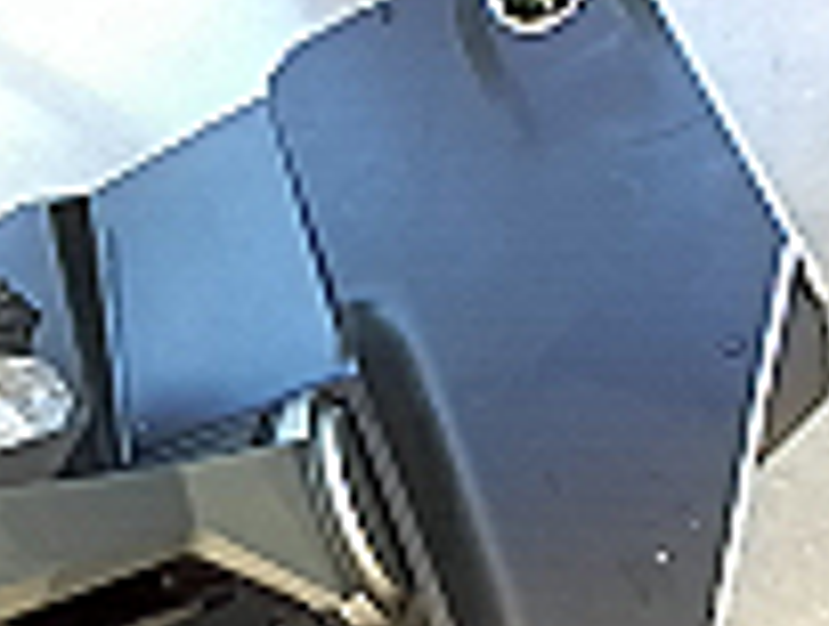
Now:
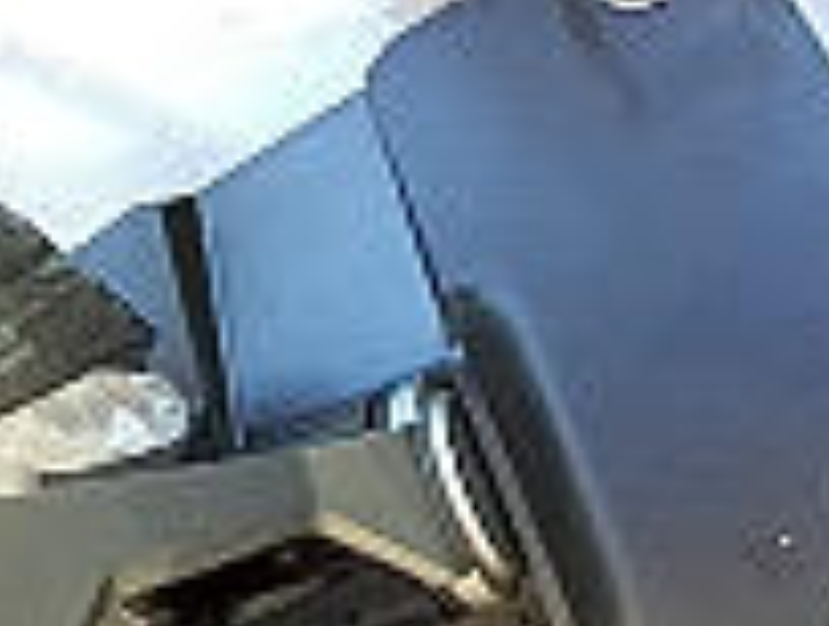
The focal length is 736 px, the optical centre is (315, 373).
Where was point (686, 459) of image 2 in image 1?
[566, 477]
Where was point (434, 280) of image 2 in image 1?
[329, 286]
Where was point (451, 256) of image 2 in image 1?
[346, 267]
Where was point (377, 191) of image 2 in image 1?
[285, 190]
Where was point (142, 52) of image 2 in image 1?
[55, 27]
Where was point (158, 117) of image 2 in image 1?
[68, 96]
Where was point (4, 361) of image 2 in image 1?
out of view
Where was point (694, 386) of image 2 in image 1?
[578, 405]
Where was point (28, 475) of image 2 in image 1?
out of view
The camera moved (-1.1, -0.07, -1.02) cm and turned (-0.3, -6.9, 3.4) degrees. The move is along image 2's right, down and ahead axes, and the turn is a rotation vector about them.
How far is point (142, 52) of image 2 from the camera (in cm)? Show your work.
Same point in image 1: (55, 27)
Lens distortion: small
Corrected for the turn = (55, 27) rotated by (0.3, 6.9, -3.4) degrees = (131, 48)
Disparity in x = 131 - 142 = -11 px
Pixels from centre = 131 - 315 = -184 px
Depth = (focal length * move right - pixels from centre * move ahead) / disparity = (736 * (-1.1) - (-184) * (-1.02)) / (-11) = (-809.6 - 187.68) / (-11) = -997.28 / (-11) = 90.7 cm
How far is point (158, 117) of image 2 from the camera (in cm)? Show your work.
Same point in image 1: (68, 96)
Lens distortion: small
Corrected for the turn = (68, 96) rotated by (0.3, 6.9, -3.4) degrees = (147, 113)
Disparity in x = 147 - 158 = -11 px
Pixels from centre = 147 - 315 = -168 px
Depth = (focal length * move right - pixels from centre * move ahead) / disparity = (736 * (-1.1) - (-168) * (-1.02)) / (-11) = (-809.6 - 171.36) / (-11) = -980.96 / (-11) = 89.2 cm
